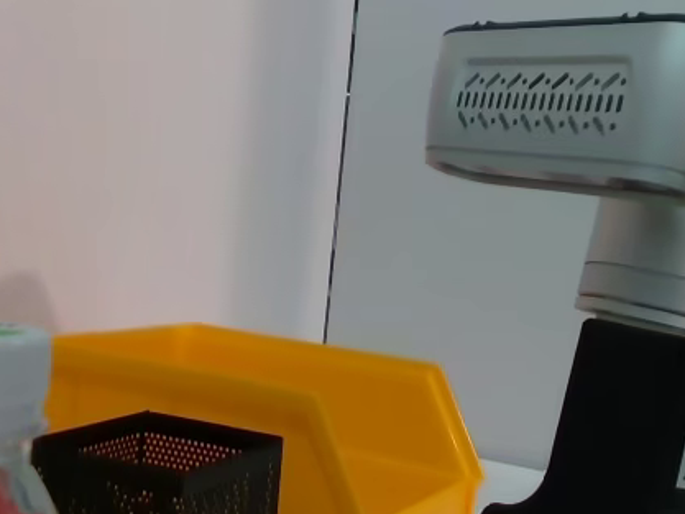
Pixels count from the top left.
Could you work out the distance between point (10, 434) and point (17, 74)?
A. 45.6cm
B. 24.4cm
A.
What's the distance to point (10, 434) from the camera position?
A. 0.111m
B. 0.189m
B.
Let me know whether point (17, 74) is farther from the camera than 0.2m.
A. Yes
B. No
A.
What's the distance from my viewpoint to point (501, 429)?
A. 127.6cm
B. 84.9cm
B.
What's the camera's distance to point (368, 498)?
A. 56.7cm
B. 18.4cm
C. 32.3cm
A.
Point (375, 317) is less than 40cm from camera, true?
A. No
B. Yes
A.
